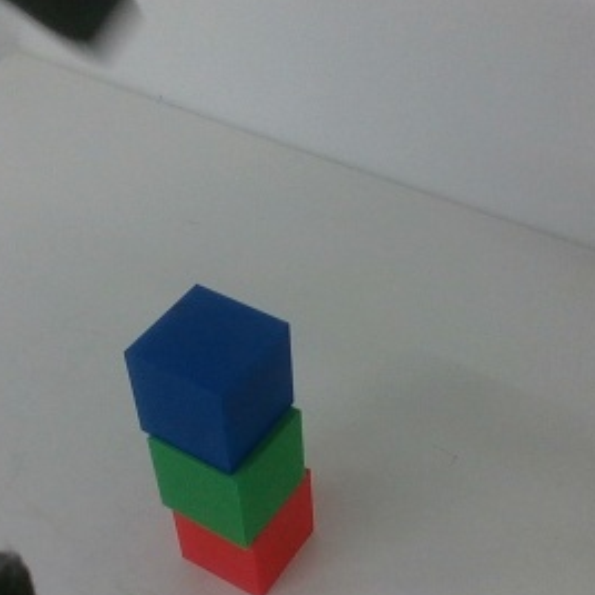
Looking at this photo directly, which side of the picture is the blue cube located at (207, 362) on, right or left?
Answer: Left
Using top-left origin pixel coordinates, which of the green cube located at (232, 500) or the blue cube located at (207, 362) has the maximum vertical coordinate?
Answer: The green cube
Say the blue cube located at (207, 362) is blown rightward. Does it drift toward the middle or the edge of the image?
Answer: The middle
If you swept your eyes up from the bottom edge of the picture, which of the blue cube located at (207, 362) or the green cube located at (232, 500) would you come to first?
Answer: The green cube
